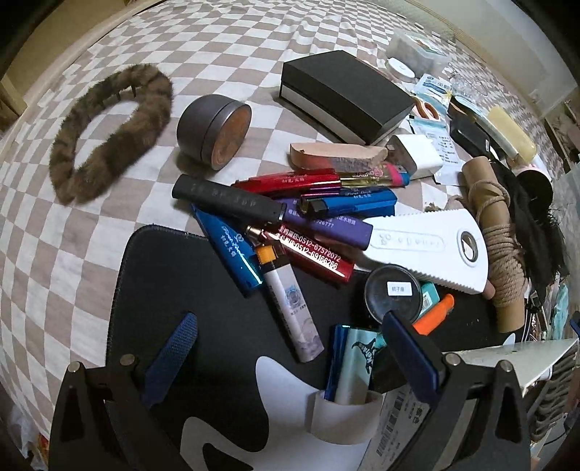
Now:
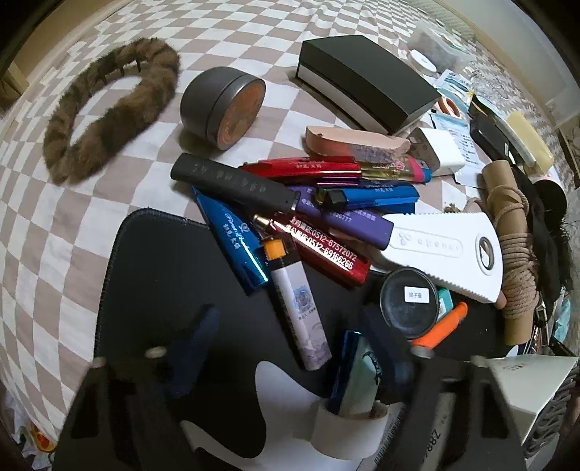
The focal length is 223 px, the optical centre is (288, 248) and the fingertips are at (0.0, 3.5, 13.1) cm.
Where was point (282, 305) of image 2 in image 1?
[275, 303]
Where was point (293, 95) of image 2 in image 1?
[277, 114]
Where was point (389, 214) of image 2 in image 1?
[369, 218]
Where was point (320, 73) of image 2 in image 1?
[301, 92]
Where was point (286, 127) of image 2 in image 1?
[272, 146]
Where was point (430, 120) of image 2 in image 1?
[409, 125]
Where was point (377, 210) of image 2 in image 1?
[357, 215]
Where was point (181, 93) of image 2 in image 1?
[175, 118]
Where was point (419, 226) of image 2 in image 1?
[399, 226]
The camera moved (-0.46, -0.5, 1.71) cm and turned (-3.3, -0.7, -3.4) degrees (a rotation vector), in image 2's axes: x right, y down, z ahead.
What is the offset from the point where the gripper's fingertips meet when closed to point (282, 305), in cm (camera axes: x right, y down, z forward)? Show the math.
Same point in image 1: (275, 303)
Lens distortion: small
With the camera's turn undone = (275, 303) rotated by (3.3, 0.7, 3.4) degrees = (275, 289)
Shift in y = 289 - 305 = -16 px
Pixels from centre = 289 - 248 = 41 px
Depth = (focal length × move down - pixels from centre × move ahead) / shift = (223 × (-0.5) - 41 × 1.71) / (-16) = (-111.5 - 70.11) / (-16) = -181.61 / (-16) = 11.4 cm
Right of the camera = (x - centre x) × depth / focal length = (282 - 288) × 11.4 / 223 = -0.3 cm
Down from the camera = (y - centre y) × depth / focal length = (305 - 248) × 11.4 / 223 = 2.9 cm
From the fingertips = (right, down, depth) - fingertips = (-0.3, 2.9, 11.4) - (0.0, 3.5, 13.1) = (-0.3, -0.6, -1.7) cm
Between the fingers? yes
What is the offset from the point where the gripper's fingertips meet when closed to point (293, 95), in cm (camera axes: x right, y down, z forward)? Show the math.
Same point in image 1: (277, 114)
Lens distortion: too large to triangulate
Depth by eye ≈ 16.3 cm
Right of the camera ≈ 0.5 cm
Down from the camera ≈ -13.4 cm
From the fingertips = (right, down, depth) - fingertips = (0.5, -13.4, 16.3) - (0.0, 3.5, 13.1) = (0.5, -16.9, 3.2) cm
Between the fingers? no
